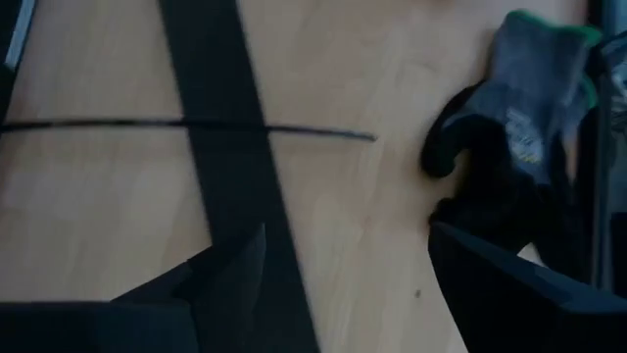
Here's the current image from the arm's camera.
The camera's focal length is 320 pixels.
1. how much further back is point x=395, y=219 compared to point x=51, y=30
0.065 m
2. How far would I have to move to get from point x=24, y=26 to point x=489, y=105 in a straight line?
0.327 m
3. I want the depth gap: how far behind point x=66, y=81 is point x=489, y=105?
0.084 m
